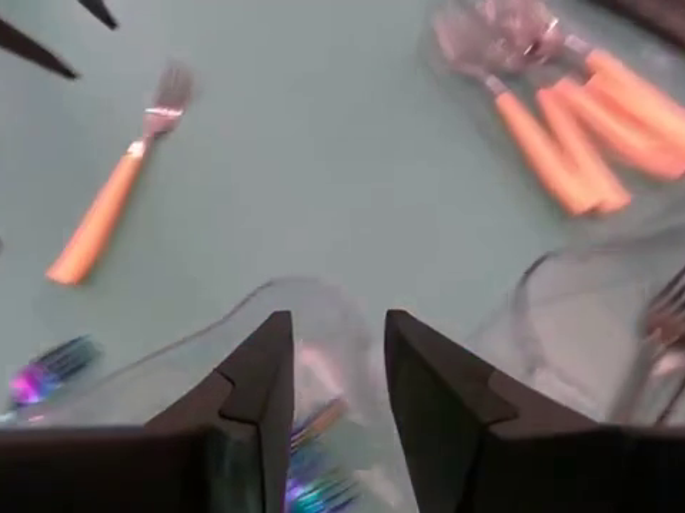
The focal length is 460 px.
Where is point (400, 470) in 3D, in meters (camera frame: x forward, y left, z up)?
(0.284, -0.034, -0.130)

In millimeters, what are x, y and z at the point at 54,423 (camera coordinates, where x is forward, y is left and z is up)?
(286, 189, -110)

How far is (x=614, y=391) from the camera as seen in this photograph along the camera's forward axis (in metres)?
0.304

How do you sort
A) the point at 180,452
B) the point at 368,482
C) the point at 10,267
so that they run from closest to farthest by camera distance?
the point at 180,452 → the point at 368,482 → the point at 10,267

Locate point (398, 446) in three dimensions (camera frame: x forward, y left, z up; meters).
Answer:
(0.289, -0.034, -0.118)

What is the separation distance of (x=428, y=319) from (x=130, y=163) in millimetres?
248

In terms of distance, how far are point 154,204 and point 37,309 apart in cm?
11.2

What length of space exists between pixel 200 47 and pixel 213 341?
0.255 meters

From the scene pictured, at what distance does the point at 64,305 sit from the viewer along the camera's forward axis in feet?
1.024

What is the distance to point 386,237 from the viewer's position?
338 mm

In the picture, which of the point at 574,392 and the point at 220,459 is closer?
the point at 220,459

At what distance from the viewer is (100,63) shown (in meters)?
0.383

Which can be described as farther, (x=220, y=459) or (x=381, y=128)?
(x=381, y=128)

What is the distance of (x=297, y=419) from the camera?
29.0 centimetres

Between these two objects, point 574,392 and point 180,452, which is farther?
point 574,392

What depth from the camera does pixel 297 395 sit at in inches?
11.75

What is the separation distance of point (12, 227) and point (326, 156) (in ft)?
0.811

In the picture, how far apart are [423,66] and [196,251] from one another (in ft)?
0.783

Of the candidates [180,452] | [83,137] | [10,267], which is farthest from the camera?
[83,137]

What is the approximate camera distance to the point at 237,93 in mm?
376

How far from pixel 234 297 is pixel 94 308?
0.329ft

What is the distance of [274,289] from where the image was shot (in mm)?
322

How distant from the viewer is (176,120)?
1.195 ft
